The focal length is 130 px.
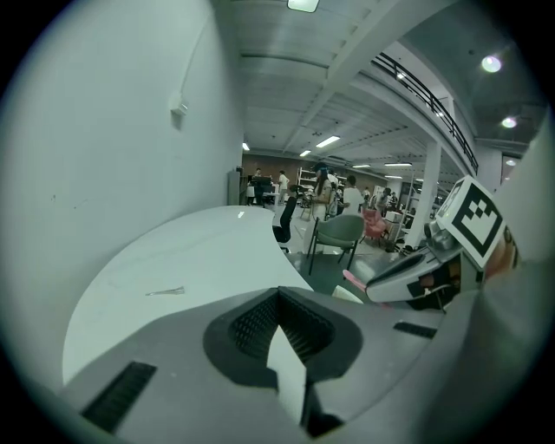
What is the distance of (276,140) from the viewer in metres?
4.44

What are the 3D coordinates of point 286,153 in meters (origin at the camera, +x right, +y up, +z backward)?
(0.372, 2.695, -4.659)

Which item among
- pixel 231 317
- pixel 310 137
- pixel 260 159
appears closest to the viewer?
pixel 231 317

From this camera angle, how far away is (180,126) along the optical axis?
500 millimetres

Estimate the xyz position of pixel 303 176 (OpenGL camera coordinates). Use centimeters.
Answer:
(100.9, 180.6, -483.3)

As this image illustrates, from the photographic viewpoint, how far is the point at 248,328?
6.5 centimetres

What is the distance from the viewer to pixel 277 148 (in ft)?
14.89

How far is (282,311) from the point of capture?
9.4 cm

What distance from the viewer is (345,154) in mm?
4719

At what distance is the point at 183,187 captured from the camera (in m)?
0.66

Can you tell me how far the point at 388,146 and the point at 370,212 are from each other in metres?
2.30

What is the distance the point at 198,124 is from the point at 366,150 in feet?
17.97

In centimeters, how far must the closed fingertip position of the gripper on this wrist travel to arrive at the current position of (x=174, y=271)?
32.1

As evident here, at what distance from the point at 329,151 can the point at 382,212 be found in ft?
9.94

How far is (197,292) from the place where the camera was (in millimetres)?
237

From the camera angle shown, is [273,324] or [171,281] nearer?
[273,324]

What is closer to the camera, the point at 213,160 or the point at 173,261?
the point at 173,261

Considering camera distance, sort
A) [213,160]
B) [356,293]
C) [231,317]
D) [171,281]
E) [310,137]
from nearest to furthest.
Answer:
[231,317], [171,281], [213,160], [356,293], [310,137]

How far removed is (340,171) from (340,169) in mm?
75

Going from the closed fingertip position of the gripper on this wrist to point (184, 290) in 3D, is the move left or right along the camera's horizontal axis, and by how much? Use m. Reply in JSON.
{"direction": "left", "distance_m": 0.210}

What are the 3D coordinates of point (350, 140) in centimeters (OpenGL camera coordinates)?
(244.2, 272.7, -357.2)

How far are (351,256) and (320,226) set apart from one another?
539 millimetres

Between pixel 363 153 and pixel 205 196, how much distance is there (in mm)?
5831

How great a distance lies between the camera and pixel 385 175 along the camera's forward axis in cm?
483.6

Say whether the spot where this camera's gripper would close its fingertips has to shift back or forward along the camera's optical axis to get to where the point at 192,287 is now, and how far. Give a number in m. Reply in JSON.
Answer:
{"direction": "forward", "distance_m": 0.136}

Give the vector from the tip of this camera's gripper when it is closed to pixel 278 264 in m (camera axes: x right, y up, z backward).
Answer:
(-0.002, -0.070, -0.264)

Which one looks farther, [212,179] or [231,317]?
[212,179]
